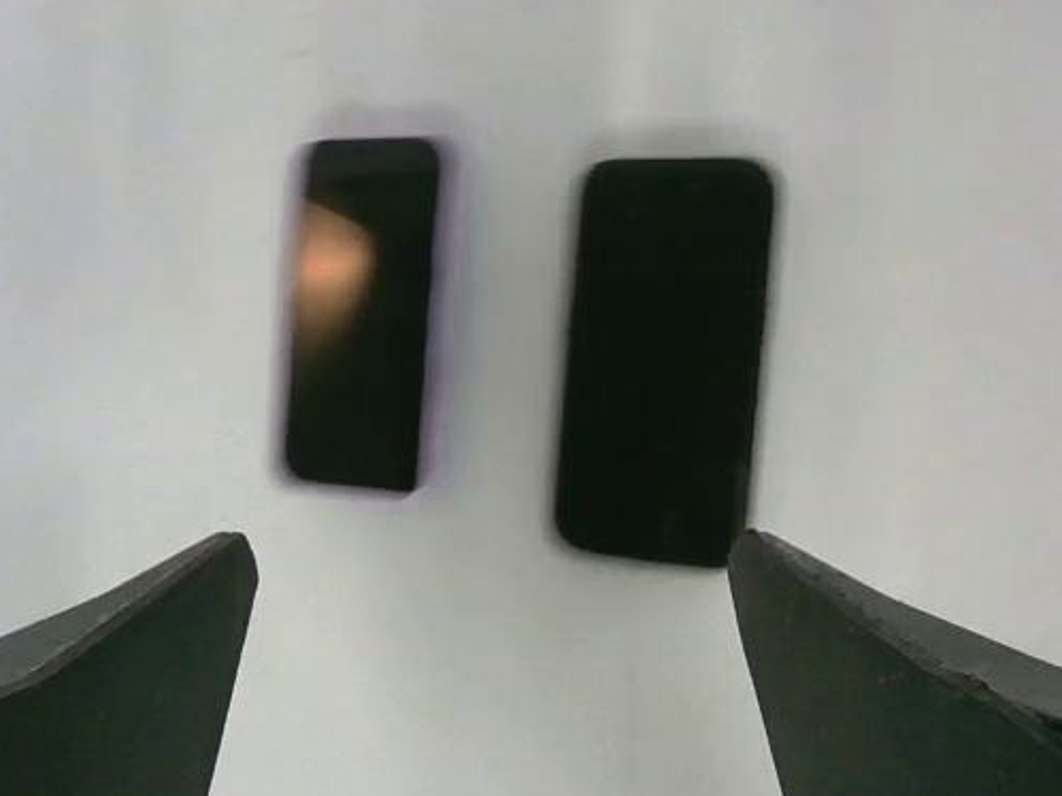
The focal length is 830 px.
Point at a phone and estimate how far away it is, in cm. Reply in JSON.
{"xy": [673, 233], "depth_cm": 31.8}
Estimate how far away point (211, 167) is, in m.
0.38
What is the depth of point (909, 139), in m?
0.30
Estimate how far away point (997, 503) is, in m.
0.29
